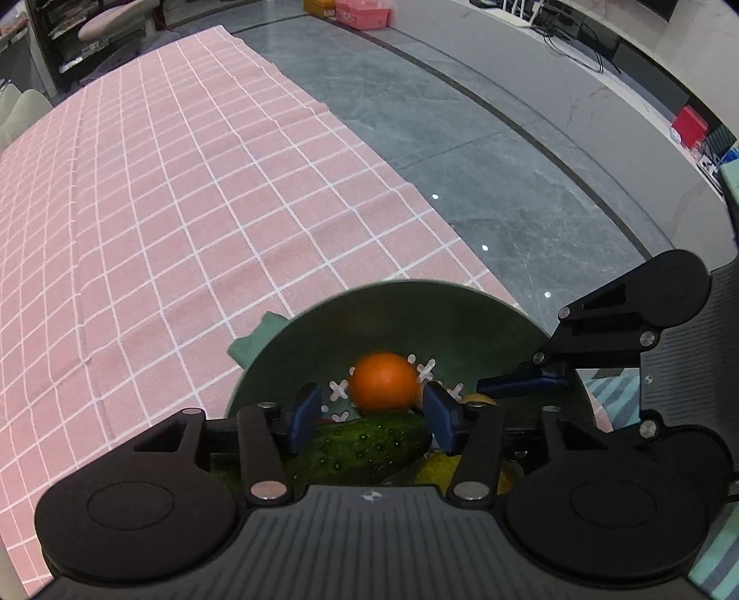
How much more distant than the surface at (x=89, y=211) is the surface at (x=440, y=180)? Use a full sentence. Compared with the surface at (x=89, y=211), the surface at (x=440, y=180) is farther from the lens by 58.9 centimetres.
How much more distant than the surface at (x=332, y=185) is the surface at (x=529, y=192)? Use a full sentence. Compared with the surface at (x=332, y=185), the surface at (x=529, y=192) is farther from the lens by 57.8 centimetres.
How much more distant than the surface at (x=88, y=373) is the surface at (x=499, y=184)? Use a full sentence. Compared with the surface at (x=88, y=373), the surface at (x=499, y=184) is farther from the lens by 67.5 centimetres.
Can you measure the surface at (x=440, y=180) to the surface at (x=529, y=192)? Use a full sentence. The Euclidean distance from the surface at (x=440, y=180) to the surface at (x=529, y=192) measures 27.5 centimetres.
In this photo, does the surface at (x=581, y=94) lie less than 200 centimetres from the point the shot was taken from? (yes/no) yes
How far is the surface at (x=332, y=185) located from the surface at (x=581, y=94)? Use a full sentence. Measured point to point, the surface at (x=332, y=185) and the surface at (x=581, y=94) are 119.1 centimetres apart.
